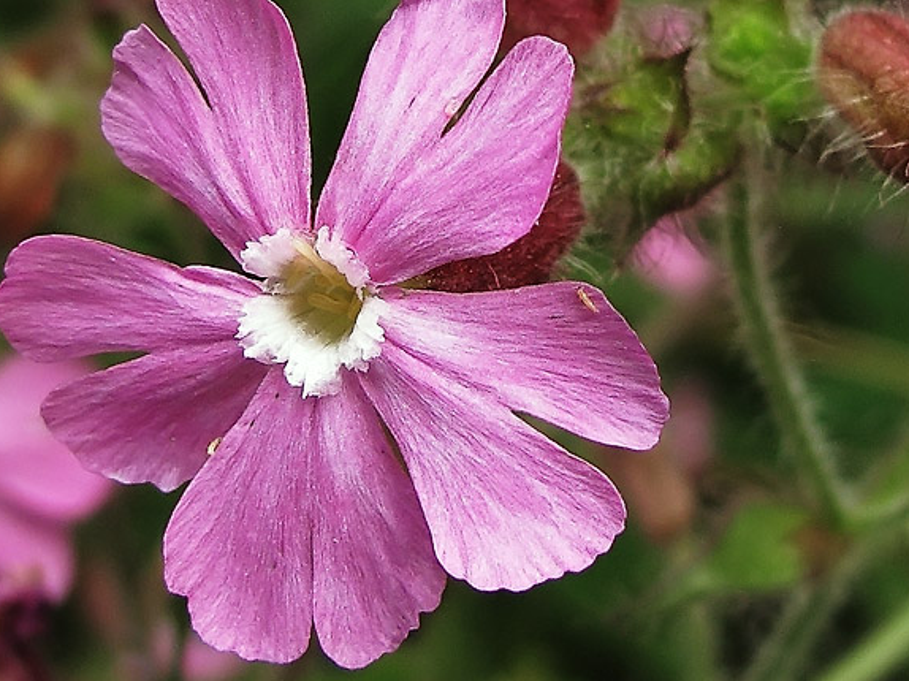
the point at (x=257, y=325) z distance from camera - 8.3 cm
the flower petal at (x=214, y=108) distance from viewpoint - 8.3 cm
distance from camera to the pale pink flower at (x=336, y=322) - 8.4 cm
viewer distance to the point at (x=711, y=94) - 9.0 cm
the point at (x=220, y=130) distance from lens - 8.2 cm
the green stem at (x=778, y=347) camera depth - 9.6 cm
